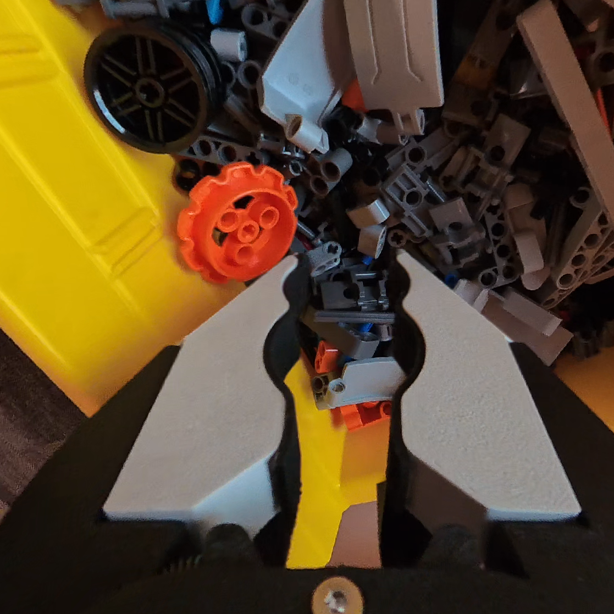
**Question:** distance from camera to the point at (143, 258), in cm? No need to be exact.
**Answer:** 13

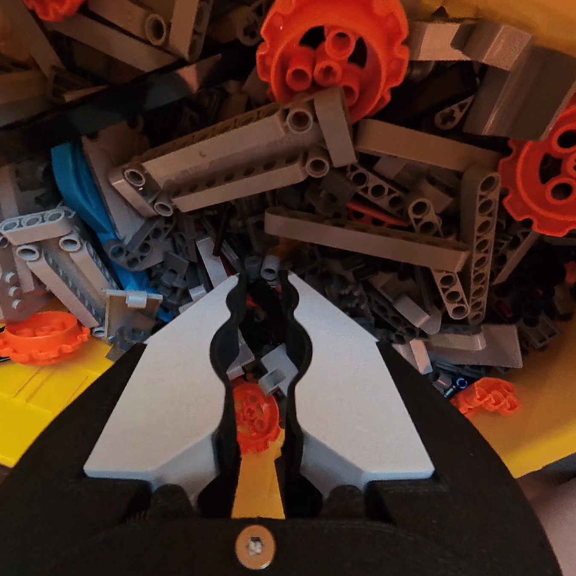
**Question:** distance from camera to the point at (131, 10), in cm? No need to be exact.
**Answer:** 10

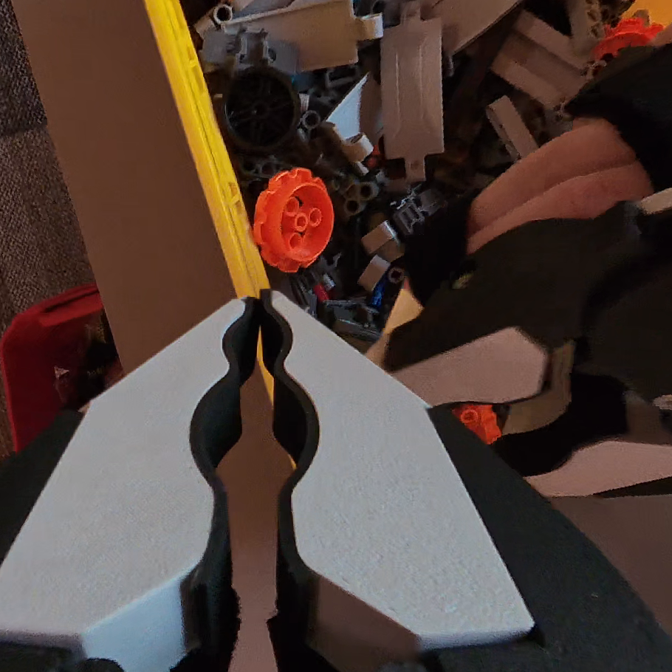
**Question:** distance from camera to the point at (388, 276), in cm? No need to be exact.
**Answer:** 27

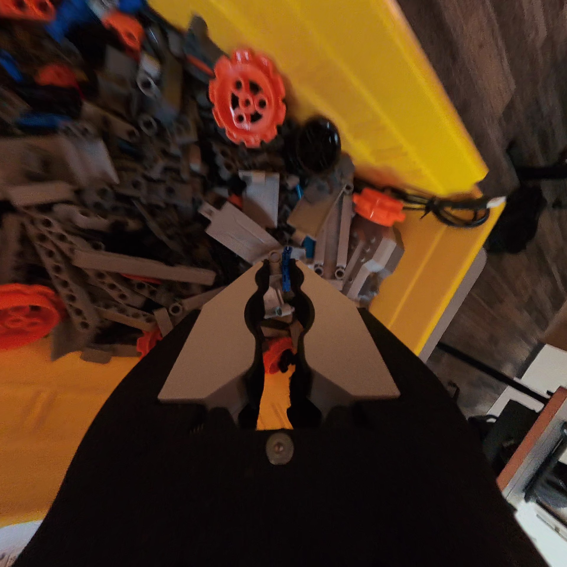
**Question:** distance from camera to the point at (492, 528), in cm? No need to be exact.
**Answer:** 4

